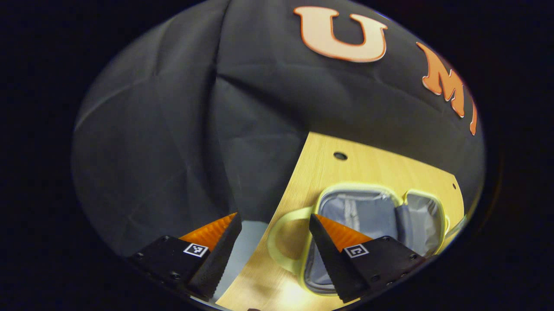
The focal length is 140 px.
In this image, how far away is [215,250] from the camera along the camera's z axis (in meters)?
0.070

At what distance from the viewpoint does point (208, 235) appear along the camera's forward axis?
0.290 feet

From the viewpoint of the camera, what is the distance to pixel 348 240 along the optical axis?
0.268 feet
